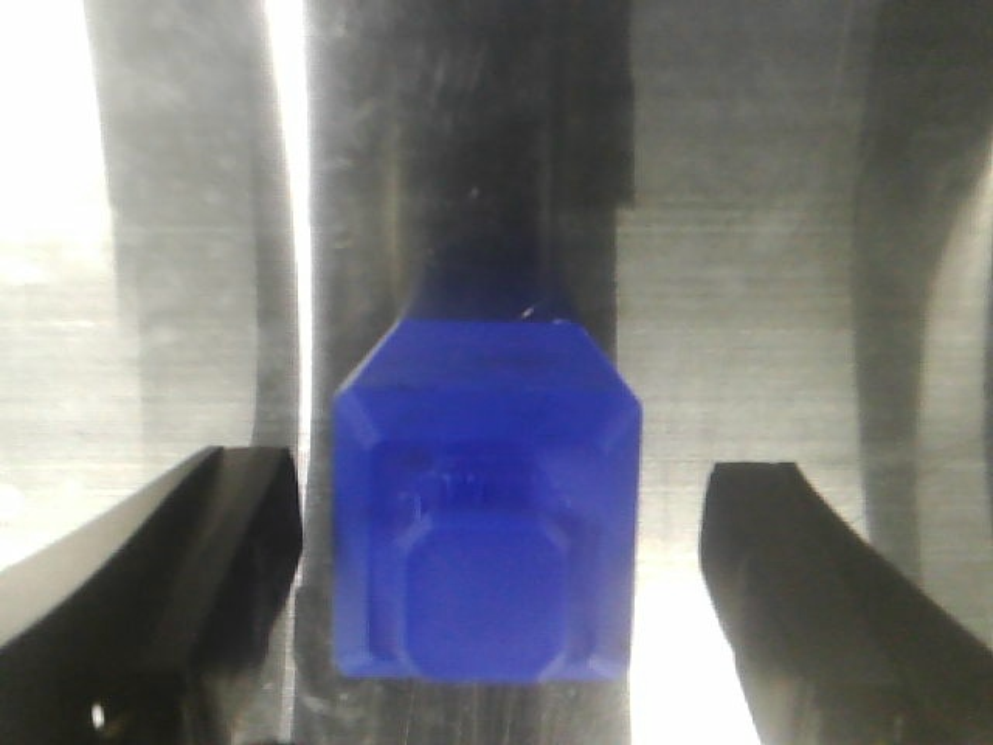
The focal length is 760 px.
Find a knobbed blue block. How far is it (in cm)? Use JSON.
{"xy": [487, 435], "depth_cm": 10.6}
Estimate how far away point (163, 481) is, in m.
0.10
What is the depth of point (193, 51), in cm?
16.4
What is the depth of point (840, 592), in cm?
8.3
